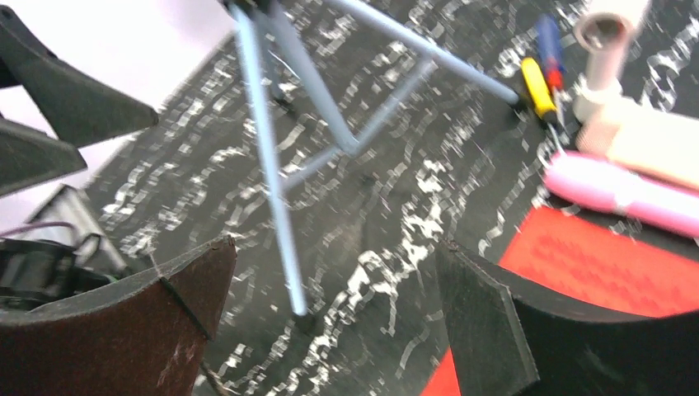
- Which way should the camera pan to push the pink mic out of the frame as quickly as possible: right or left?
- left
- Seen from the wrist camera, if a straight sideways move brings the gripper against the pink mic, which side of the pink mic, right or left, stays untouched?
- right
